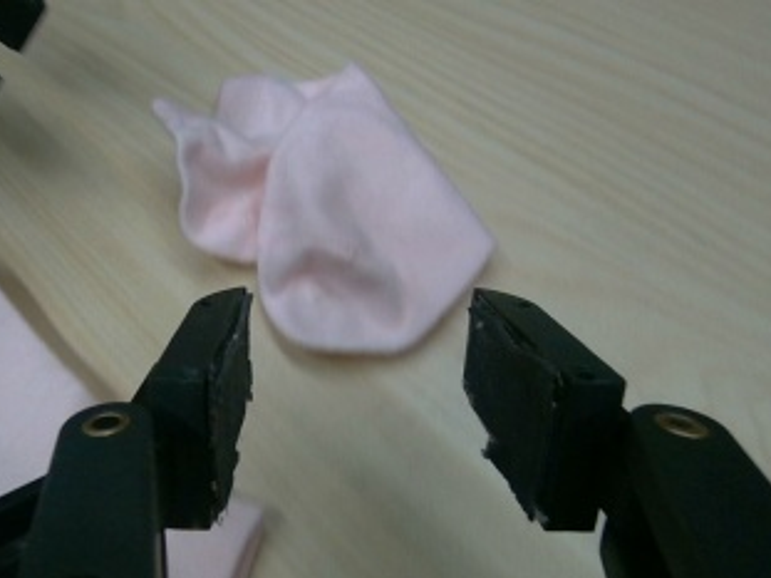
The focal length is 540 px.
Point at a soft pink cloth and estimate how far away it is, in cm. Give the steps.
Pixel: (321, 199)
Endpoints: (236, 260), (405, 129)
Span in the image = sqrt((405 - 236)**2 + (260 - 129)**2) = 214 px
Physical span ~ 7.2 cm
Distance = focal length * physical span / span in the image = 540 * 7.2 / 214 = 18.2 cm
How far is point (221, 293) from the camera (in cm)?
9.5
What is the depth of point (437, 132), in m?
0.209
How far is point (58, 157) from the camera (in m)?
0.214
